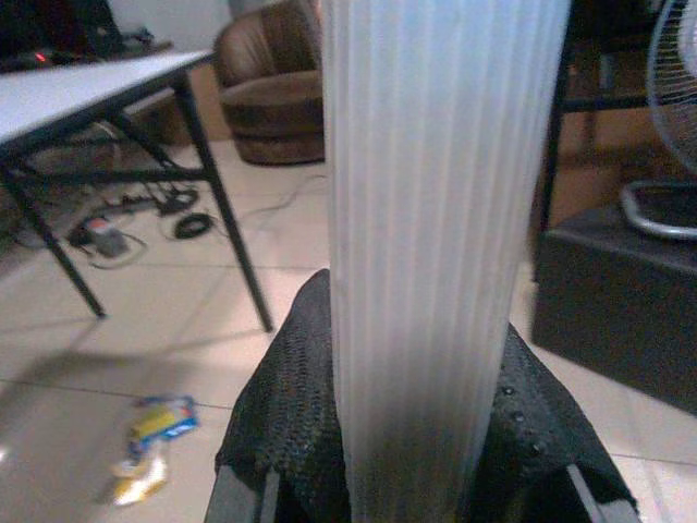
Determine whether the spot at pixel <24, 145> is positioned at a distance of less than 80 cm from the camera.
yes

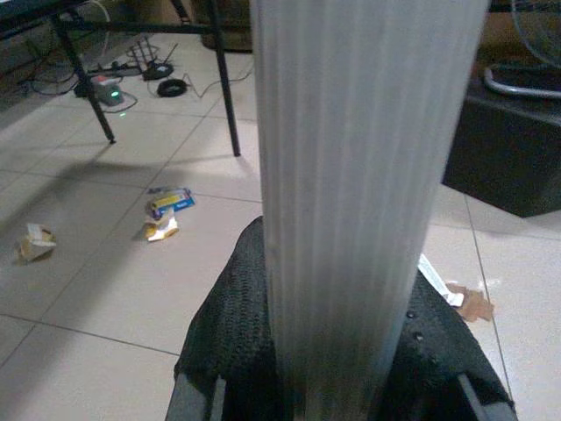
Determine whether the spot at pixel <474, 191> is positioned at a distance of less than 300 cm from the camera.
yes

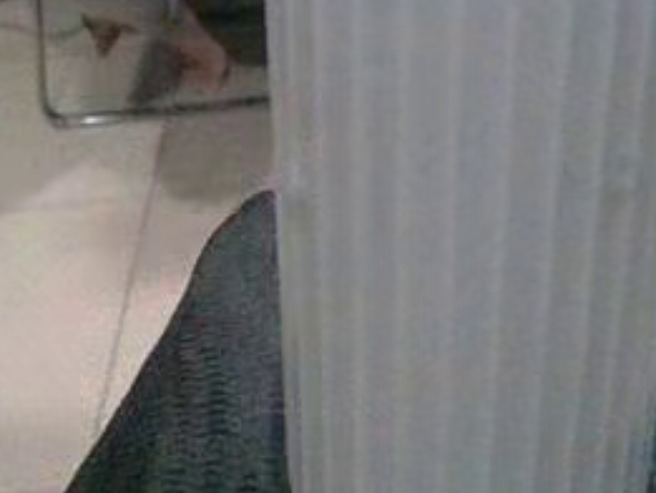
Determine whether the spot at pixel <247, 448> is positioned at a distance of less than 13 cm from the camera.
yes

